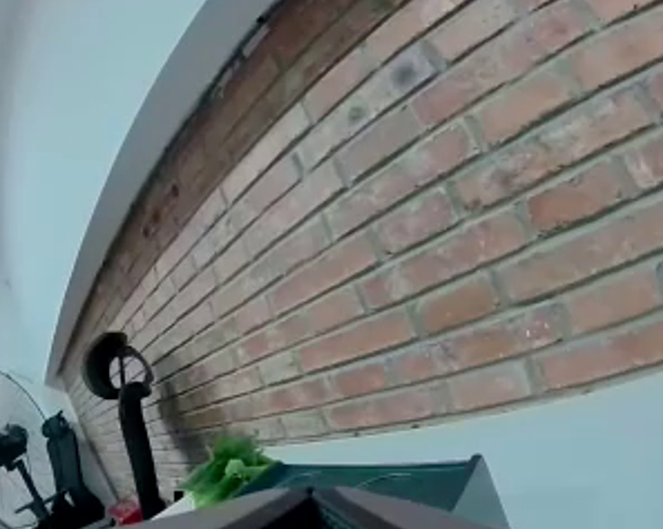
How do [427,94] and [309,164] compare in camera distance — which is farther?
[309,164]

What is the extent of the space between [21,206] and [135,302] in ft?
3.577

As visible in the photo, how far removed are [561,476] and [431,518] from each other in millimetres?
399

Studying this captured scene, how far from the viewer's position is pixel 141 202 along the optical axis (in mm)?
836

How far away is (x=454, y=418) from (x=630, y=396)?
8.98 inches

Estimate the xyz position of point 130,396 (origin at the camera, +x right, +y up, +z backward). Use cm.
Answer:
(-42.7, -26.6, -61.1)

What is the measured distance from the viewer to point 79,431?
193.7 cm

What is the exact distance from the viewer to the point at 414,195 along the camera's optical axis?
433 mm

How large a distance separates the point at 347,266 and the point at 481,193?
0.212 metres

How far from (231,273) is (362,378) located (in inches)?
13.14

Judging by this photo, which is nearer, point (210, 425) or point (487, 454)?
point (487, 454)

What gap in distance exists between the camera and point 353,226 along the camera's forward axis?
19.18 inches

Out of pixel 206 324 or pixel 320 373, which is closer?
pixel 320 373

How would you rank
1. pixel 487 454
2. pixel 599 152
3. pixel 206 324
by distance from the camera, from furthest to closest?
pixel 206 324, pixel 487 454, pixel 599 152

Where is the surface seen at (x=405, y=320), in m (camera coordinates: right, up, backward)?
(0.103, -0.076, -0.458)

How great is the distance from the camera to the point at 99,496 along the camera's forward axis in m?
1.784

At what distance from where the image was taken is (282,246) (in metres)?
0.570

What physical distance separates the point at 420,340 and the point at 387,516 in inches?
15.27

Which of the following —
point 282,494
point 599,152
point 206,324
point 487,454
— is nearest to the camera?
point 282,494

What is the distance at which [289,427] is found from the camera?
24.55 inches

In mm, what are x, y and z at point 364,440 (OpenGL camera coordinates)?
(58, -293, -513)

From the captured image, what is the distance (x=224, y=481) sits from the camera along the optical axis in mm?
411

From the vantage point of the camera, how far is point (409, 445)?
457 millimetres
